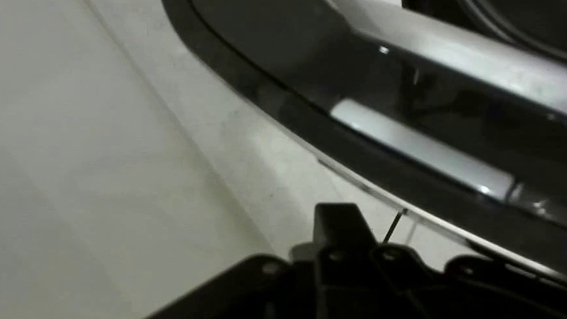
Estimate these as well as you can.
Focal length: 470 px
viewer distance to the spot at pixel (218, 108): 64.1 cm
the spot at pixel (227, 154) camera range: 64.7 cm
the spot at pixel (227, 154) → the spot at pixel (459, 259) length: 53.5 cm
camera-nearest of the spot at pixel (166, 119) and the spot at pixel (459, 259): the spot at pixel (459, 259)
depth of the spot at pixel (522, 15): 31.4 cm
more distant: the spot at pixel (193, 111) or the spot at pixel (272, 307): the spot at pixel (193, 111)
